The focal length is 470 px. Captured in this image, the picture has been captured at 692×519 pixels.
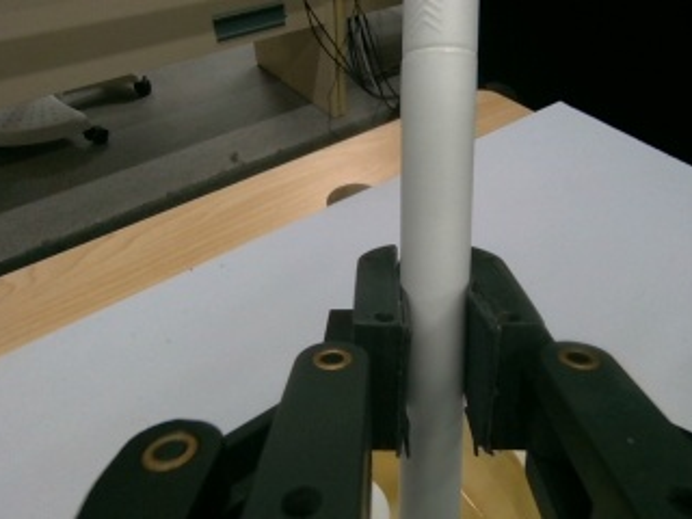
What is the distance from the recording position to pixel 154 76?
6.484 feet

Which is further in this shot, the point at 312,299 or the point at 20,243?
the point at 20,243

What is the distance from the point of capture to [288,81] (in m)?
1.90

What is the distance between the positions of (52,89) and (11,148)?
1.863 ft

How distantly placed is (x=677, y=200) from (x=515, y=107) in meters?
0.21

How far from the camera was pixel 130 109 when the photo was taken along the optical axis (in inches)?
70.27

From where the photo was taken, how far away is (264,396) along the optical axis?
0.26 metres

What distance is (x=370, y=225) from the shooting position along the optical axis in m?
0.35

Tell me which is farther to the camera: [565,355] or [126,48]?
[126,48]

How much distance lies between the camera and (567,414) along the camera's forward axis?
0.06 meters

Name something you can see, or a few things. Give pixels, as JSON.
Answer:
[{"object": "white pen", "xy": [437, 217]}]

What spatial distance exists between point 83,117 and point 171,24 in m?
0.52

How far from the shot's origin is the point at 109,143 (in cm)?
162.0

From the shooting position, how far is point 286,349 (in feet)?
0.91

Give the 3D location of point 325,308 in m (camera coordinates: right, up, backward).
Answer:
(-0.013, -0.031, -0.298)

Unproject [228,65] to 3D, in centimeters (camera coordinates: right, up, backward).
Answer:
(-49.9, 82.6, -203.3)

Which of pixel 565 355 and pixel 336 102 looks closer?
pixel 565 355

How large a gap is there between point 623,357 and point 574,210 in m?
0.13
